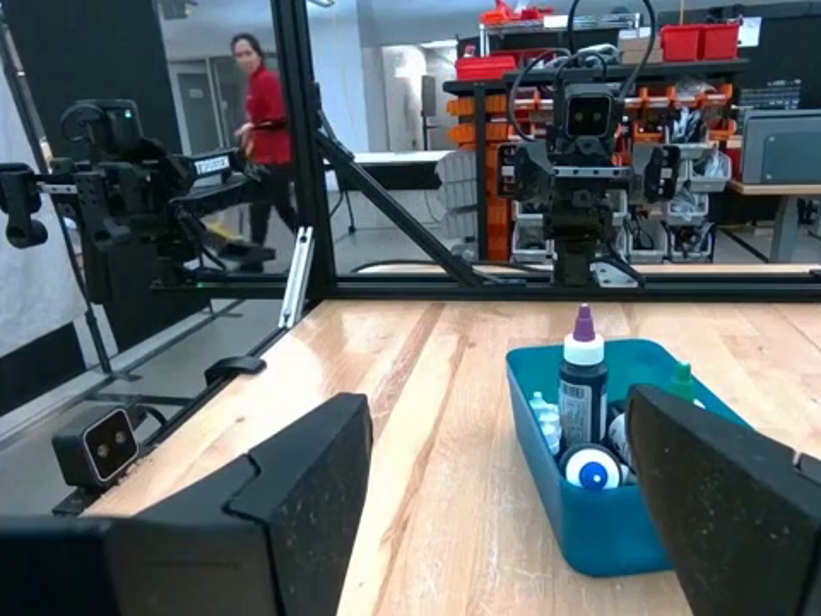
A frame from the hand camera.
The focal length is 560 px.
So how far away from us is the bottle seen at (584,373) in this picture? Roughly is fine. 34 cm
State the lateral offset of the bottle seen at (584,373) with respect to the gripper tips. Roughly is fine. right 7 cm
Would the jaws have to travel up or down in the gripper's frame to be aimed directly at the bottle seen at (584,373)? down
